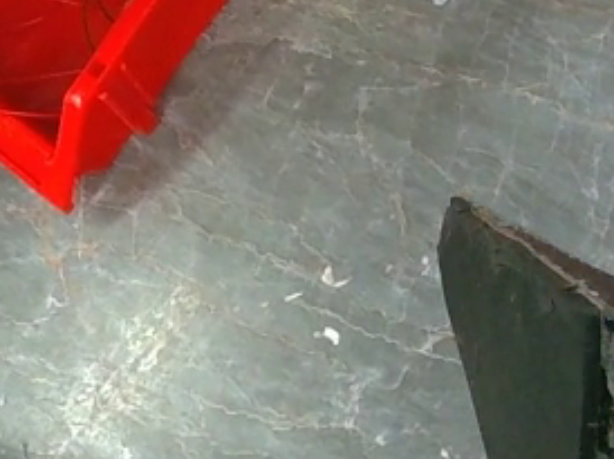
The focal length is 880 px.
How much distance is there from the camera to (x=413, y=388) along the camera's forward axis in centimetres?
37.9

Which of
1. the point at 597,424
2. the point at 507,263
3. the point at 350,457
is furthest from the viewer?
the point at 350,457

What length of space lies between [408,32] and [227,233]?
0.417 feet

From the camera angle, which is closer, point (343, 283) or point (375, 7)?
point (343, 283)

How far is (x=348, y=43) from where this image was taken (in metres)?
0.415

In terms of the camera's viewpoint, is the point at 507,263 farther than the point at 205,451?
No

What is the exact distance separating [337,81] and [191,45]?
0.073m

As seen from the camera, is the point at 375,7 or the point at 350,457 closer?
the point at 350,457

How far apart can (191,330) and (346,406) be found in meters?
0.074

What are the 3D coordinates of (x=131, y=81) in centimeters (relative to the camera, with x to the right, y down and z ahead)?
(-7.5, -6.3, 36.7)

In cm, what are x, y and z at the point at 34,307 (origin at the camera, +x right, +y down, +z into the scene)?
(-12.8, 3.7, 40.6)

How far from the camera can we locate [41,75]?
0.426 meters

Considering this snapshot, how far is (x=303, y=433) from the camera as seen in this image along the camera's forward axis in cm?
38.1

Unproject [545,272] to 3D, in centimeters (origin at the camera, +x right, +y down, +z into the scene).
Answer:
(2.9, 0.5, 11.5)

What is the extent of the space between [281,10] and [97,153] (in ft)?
0.380

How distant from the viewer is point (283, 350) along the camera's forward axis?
1.276 feet

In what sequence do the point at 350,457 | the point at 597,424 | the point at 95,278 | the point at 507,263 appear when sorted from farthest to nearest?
1. the point at 95,278
2. the point at 350,457
3. the point at 507,263
4. the point at 597,424

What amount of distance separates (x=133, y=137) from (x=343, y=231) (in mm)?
112

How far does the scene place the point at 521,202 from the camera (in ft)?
1.280

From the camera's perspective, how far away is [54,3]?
435 mm

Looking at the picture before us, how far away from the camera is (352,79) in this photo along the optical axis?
1.349 ft

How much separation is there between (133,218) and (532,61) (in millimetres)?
196

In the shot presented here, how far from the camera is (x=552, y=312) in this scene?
11.0cm
